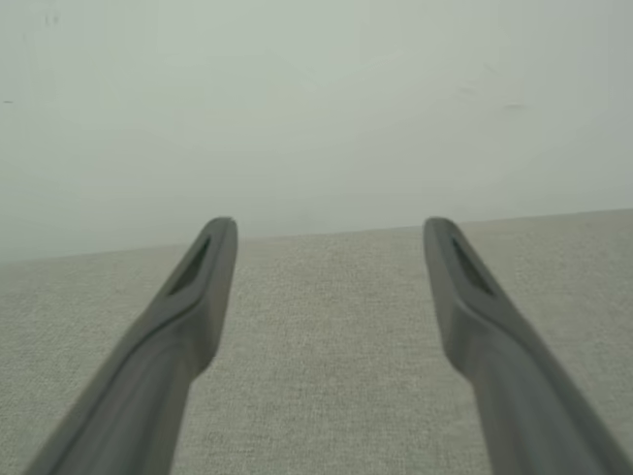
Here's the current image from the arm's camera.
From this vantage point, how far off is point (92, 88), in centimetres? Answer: 60.9 centimetres.
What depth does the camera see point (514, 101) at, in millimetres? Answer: 557 millimetres.
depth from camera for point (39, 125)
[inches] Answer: 25.3 inches.
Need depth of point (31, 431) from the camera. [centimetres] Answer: 29.5 centimetres.
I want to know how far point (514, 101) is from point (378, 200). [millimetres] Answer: 208 millimetres.
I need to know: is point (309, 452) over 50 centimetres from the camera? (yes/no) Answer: No.
